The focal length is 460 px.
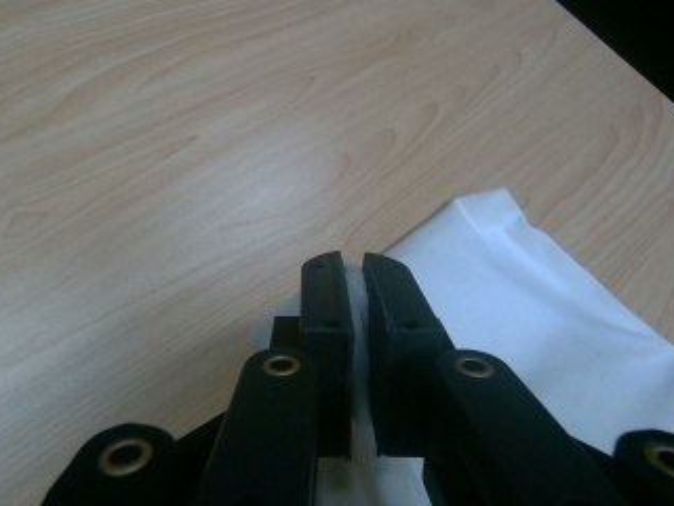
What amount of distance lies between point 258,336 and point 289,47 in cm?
20.9

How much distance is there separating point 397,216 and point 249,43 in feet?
0.517

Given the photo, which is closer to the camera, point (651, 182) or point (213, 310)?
point (213, 310)

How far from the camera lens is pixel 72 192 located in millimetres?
228

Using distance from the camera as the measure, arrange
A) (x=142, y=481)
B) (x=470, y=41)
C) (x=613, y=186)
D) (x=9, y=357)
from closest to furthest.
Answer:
(x=142, y=481), (x=9, y=357), (x=613, y=186), (x=470, y=41)

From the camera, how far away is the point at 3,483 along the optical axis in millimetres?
169

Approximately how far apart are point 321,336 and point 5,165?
9.06 inches

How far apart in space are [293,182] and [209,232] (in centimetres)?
6.1

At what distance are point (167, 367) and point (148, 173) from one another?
4.23 inches

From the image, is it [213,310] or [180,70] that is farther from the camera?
[180,70]

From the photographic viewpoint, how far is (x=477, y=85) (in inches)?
14.22

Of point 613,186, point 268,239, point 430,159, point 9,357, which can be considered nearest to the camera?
point 9,357

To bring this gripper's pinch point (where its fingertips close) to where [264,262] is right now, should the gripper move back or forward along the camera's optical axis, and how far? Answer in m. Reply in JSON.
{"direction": "forward", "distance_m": 0.129}

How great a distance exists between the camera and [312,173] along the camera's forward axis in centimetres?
27.8

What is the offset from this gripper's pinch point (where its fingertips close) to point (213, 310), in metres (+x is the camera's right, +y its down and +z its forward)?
(-0.063, 0.021, 0.110)

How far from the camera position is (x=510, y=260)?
0.943ft

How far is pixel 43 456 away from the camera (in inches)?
6.96

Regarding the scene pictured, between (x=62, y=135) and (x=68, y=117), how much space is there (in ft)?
0.045

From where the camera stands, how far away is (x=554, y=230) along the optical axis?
31.8cm

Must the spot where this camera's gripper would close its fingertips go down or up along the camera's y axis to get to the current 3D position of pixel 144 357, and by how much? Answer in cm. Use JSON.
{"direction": "down", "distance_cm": 4.0}

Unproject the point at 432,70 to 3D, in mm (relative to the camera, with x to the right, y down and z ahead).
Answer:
(72, -139, 353)

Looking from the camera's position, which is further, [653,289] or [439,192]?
[653,289]

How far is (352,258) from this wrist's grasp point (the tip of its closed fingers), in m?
0.147

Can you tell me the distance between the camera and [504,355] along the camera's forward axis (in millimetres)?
257

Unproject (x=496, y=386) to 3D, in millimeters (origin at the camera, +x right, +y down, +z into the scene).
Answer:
(22, 19, 65)

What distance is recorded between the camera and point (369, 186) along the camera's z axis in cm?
28.7

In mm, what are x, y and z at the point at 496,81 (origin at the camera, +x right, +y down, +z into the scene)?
(125, -136, 371)
